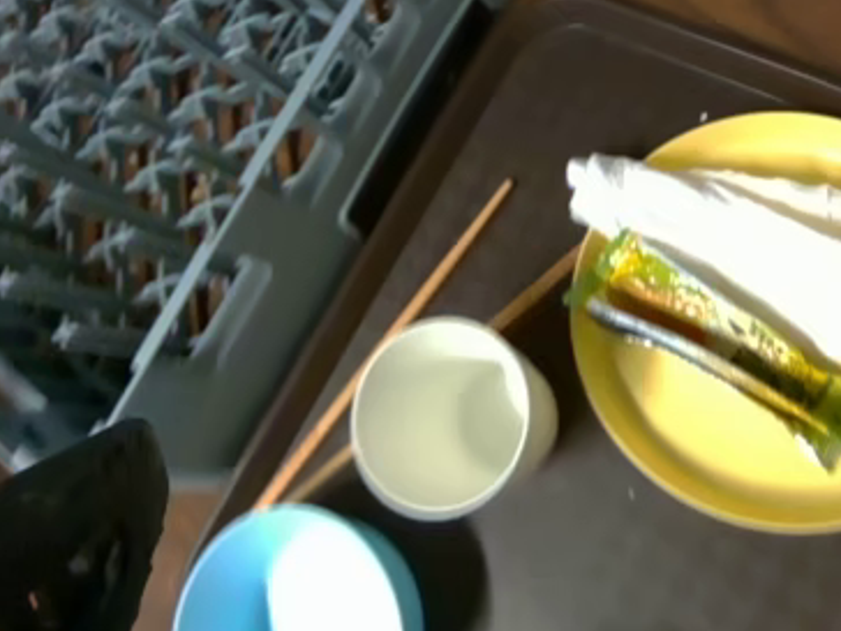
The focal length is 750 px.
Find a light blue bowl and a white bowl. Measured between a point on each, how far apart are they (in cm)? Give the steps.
Light blue bowl: at (292, 551), depth: about 37.7 cm
White bowl: at (451, 405), depth: about 34.6 cm
Gap in the image plane: about 11.7 cm
Depth gap = 37.7 - 34.6 = 3.1 cm
Straight-line distance = sqrt(gap in the image plane^2 + depth gap^2) = sqrt(11.7^2 + 3.1^2) = 12.1 cm
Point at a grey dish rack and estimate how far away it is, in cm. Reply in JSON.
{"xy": [139, 1], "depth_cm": 50.4}
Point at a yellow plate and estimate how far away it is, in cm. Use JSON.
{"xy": [703, 440], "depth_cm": 34.4}
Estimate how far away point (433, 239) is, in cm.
41.5
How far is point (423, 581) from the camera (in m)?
0.367
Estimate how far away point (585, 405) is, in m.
0.365
